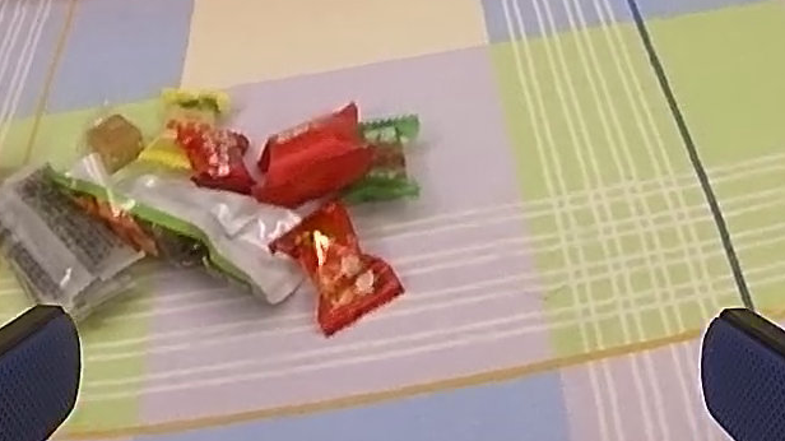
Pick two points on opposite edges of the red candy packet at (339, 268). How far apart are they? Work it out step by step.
Actual size ~ 4.2 cm
Endpoints: (307, 216), (365, 312)
Apparent size = sqrt((365 - 307)**2 + (312 - 216)**2) = 112 px
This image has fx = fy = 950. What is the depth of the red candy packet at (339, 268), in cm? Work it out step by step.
Distance = focal length * actual size / apparent size = 950 * 4.2 / 112 = 35.6 cm
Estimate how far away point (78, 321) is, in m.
0.348
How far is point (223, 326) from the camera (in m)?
0.342
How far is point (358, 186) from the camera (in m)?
0.373
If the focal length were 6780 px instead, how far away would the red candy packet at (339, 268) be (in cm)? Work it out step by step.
Distance = focal length * actual size / apparent size = 6780 * 4.2 / 112 = 254.2 cm
